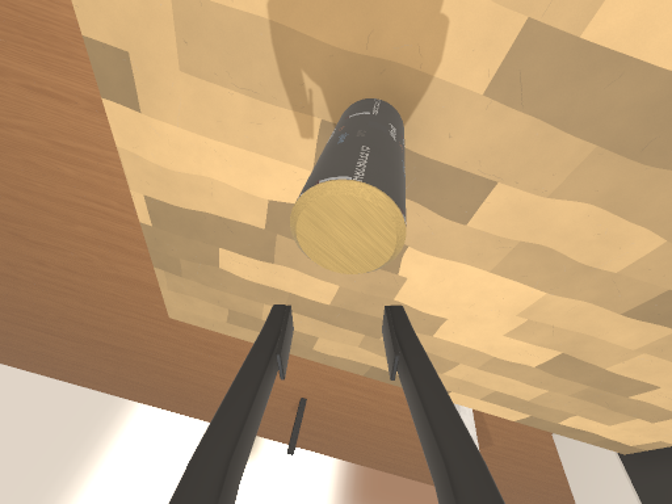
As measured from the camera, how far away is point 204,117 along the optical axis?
0.234 metres

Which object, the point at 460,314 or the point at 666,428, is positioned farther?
the point at 666,428

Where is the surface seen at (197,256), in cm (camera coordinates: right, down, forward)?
(-18.3, 0.6, 36.2)

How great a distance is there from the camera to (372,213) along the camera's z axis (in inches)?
4.34

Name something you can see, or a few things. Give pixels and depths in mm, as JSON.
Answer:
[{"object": "can", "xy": [356, 193], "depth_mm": 106}]

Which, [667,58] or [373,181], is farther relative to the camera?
[667,58]

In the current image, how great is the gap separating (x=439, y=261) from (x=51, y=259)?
2.245 meters

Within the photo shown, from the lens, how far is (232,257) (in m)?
0.351

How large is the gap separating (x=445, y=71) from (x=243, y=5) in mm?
140

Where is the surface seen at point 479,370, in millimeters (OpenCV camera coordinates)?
(225, 186, 428)

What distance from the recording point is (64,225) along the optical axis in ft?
4.561

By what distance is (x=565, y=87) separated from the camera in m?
0.178

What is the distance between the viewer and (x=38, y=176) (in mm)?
1195

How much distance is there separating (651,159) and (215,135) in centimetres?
33.9

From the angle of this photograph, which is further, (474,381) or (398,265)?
(474,381)

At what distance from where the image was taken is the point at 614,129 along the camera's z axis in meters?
0.189

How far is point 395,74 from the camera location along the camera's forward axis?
190 millimetres

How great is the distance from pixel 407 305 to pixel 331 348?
17.7cm
